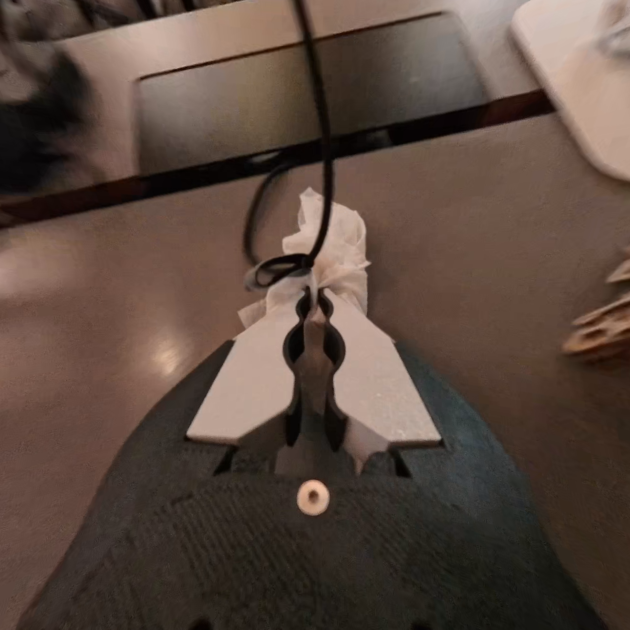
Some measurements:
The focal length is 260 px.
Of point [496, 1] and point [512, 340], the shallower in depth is point [512, 340].
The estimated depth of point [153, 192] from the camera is 7.6 inches.
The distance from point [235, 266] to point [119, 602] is 5.8 inches.
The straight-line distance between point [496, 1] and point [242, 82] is 8.1 inches.
